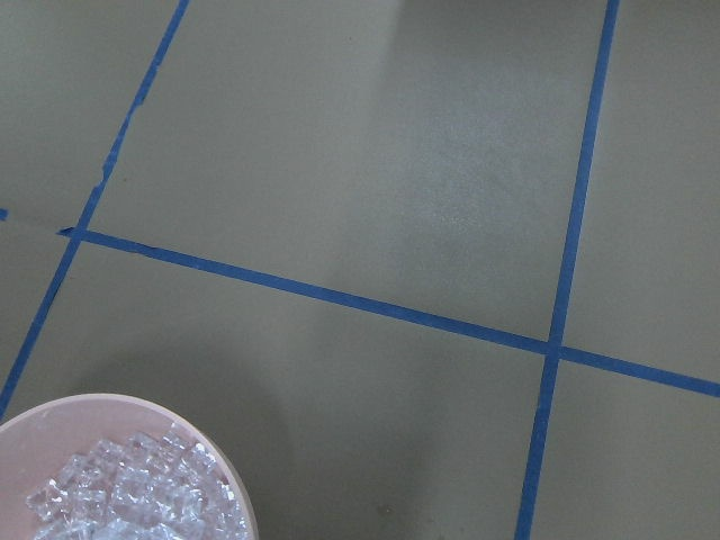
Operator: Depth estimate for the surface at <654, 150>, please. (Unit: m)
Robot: 0.432
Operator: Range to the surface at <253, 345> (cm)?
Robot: 40.8
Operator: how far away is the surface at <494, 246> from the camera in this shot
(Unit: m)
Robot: 0.418
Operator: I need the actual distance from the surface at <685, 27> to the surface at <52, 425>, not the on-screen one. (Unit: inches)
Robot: 23.5
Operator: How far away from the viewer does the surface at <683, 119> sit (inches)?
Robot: 17.3
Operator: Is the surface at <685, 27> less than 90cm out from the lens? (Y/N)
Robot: Y
